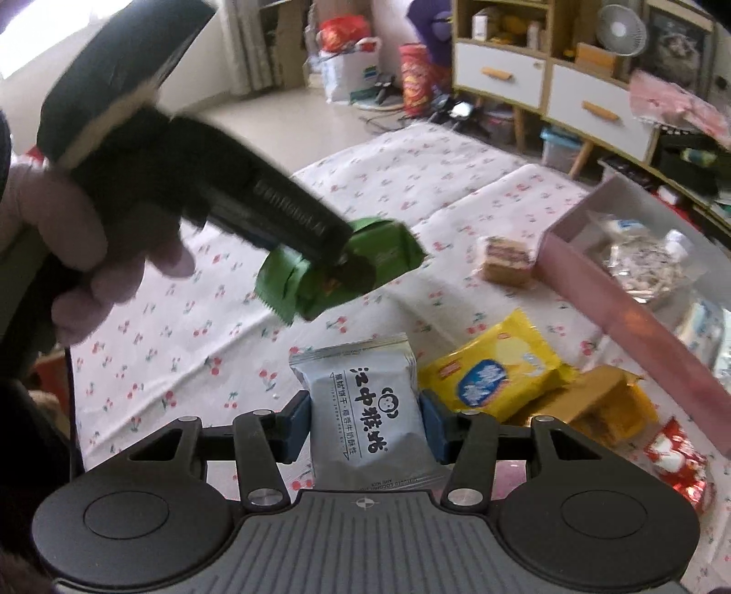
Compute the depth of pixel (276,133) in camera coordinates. 141.9 centimeters.
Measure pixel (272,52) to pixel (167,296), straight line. 233.5 centimeters.
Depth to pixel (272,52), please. 174.3 centimeters.
